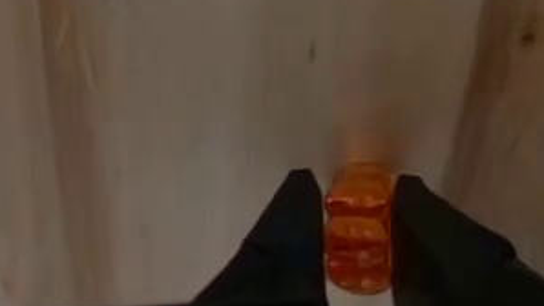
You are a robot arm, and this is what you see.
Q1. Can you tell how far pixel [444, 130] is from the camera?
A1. Pixel [444, 130] appears at a camera distance of 11 cm.

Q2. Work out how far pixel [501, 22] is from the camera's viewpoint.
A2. Pixel [501, 22] is at a depth of 10 cm.

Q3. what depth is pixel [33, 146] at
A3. The distance from the camera to pixel [33, 146] is 12 cm.

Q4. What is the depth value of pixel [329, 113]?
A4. Pixel [329, 113] lies at roughly 11 cm from the camera.

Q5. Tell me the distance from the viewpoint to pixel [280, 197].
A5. The estimated depth of pixel [280, 197] from the camera is 10 cm.

